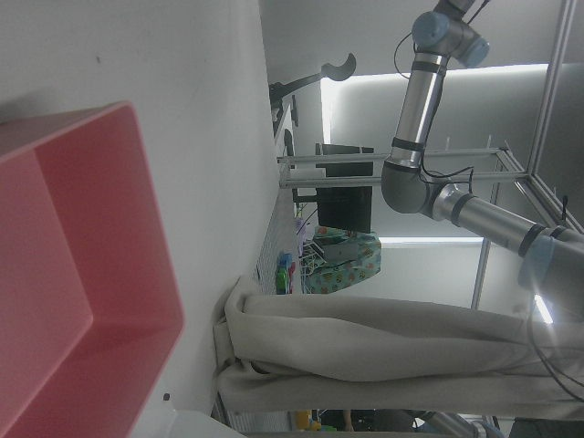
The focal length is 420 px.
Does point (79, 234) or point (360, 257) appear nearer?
point (79, 234)

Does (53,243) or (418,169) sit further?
(418,169)

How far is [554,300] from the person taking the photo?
2.579 feet

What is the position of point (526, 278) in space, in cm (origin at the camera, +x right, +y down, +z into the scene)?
(44.8, 11.9, 81.0)

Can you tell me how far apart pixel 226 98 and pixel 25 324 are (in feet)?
2.33

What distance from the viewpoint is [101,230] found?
0.40 meters

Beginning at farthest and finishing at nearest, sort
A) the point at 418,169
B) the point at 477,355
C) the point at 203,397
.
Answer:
1. the point at 418,169
2. the point at 477,355
3. the point at 203,397

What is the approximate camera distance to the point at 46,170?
0.38 m

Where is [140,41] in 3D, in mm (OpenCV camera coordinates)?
(-208, -237, 569)

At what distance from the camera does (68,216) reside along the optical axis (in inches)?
15.66

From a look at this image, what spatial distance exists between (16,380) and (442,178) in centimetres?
100.9

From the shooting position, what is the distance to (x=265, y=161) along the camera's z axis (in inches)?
54.43

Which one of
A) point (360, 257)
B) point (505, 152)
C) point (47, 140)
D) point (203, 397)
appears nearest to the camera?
point (47, 140)

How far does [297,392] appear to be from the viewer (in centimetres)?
83.1

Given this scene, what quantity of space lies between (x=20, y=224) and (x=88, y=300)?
120 mm

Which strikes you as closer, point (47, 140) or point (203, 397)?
point (47, 140)

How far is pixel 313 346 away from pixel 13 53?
0.66 m

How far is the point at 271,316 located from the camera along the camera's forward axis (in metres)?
0.81

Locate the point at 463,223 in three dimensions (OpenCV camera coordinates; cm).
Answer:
(43.2, 1.5, 107.6)

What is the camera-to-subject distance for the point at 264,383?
2.794 ft

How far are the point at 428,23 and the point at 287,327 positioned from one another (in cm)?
73.0

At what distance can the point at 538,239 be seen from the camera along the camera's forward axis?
81.9 centimetres

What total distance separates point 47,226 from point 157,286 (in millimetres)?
114
